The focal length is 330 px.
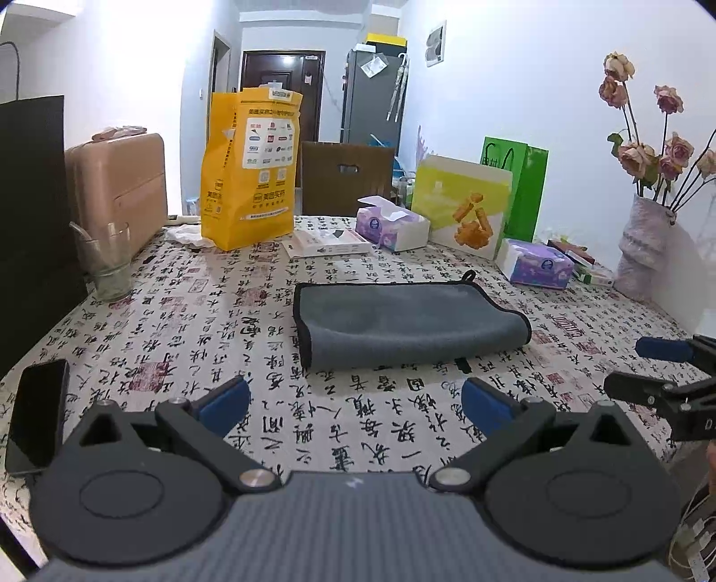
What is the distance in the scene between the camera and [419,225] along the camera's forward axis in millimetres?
680

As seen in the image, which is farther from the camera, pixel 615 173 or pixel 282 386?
pixel 615 173

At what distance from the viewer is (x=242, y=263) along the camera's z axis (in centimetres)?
56.5

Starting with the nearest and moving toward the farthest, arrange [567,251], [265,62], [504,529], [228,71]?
[504,529] < [567,251] < [228,71] < [265,62]

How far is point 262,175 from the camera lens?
566 mm

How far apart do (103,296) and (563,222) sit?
1308mm

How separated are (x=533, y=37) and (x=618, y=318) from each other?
1249 mm

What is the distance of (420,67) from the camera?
233.9 cm

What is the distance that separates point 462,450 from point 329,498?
0.256 metres

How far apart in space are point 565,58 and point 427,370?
1.272 m

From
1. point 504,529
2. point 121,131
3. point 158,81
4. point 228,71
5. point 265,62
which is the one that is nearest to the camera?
point 504,529

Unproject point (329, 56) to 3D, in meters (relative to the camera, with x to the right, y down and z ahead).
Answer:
(-0.388, -3.467, 3.855)

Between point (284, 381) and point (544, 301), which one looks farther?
point (544, 301)

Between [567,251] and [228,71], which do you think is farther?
[228,71]

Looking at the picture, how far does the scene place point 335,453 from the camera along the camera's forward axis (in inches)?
10.19

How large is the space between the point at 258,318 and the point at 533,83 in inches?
55.43

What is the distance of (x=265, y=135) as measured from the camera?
0.528m

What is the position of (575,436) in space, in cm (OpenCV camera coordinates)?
(5.4, 3.4, 6.4)

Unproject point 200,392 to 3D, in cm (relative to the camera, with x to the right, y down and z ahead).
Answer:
(-15.4, 9.3, 29.7)

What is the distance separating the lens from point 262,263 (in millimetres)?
572

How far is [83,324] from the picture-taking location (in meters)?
0.353

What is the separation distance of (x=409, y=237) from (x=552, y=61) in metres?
1.050

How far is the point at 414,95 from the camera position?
2.576 meters
